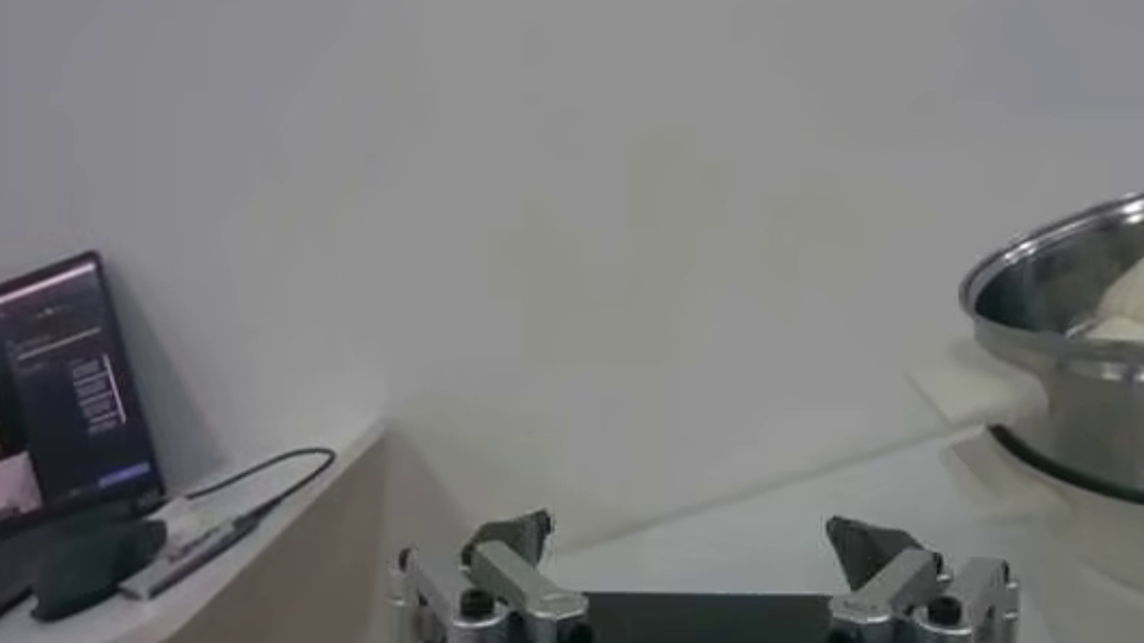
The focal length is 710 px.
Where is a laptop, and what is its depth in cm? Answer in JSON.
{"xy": [63, 458], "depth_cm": 70.9}
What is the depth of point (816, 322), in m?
0.688
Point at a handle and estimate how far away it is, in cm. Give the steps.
Position in the image: (978, 391)
Opposite edges: (934, 412), (1015, 367)
Size in pixels = sqrt((1015 - 934)^2 + (412 - 367)^2) = 93 px
Real size: about 4.5 cm
Depth = focal length * real size / size in pixels = 710 * 4.5 / 93 = 34.4 cm
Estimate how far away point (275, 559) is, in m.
0.782
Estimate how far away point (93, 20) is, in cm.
66.2
